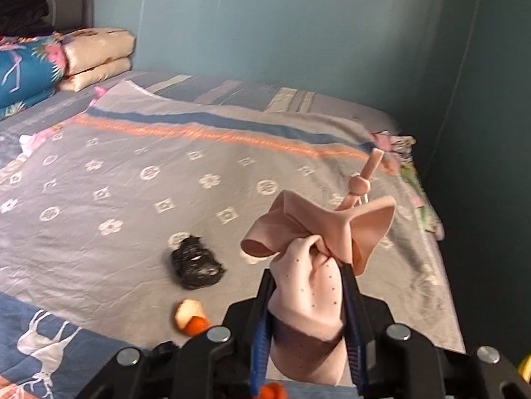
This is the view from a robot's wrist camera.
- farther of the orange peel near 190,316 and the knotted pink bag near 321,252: the orange peel
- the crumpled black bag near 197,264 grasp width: 7.3 centimeters
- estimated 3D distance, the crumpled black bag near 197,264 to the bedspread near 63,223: 32.2 centimeters
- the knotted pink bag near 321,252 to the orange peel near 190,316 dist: 31.8 centimeters
